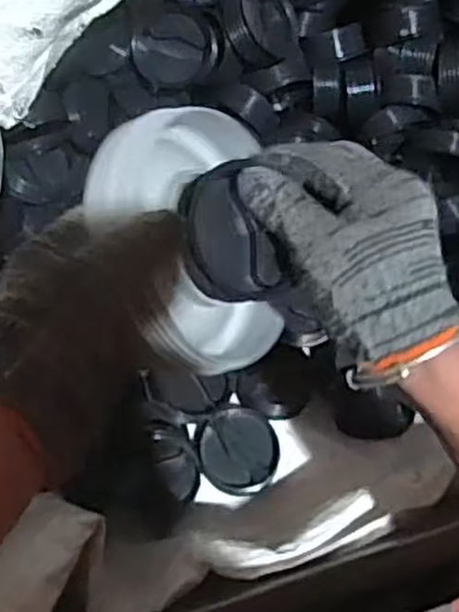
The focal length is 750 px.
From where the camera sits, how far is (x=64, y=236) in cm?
33.2

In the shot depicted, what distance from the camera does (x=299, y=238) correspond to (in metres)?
0.357

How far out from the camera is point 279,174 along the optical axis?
36.9 centimetres

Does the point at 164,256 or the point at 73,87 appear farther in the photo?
the point at 73,87

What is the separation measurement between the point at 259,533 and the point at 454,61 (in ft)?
1.423

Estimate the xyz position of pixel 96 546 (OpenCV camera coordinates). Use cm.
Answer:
(-8.8, 15.4, 49.7)

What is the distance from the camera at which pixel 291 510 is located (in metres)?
0.634

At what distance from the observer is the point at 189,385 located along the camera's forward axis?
0.633 m

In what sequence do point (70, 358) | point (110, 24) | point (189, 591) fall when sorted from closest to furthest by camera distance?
point (70, 358) < point (189, 591) < point (110, 24)

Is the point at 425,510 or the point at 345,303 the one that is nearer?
the point at 345,303

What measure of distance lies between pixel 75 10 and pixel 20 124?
3.77 inches

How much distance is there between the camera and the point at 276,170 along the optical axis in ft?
1.214

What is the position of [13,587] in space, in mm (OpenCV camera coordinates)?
(-135, 173, 472)

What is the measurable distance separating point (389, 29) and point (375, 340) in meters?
0.424

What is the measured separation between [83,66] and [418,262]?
37.0cm

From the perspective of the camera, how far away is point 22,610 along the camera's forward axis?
0.461 meters

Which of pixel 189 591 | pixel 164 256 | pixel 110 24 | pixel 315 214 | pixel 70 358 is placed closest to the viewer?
pixel 70 358

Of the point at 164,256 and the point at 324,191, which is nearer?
the point at 164,256

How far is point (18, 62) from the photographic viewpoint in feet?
1.684

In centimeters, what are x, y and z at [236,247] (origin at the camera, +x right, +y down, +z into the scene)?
(0.3, -3.1, 38.5)

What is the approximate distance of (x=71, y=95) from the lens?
0.620 m

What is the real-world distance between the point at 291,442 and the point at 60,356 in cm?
41.1

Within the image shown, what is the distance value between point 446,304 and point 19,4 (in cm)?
34.6
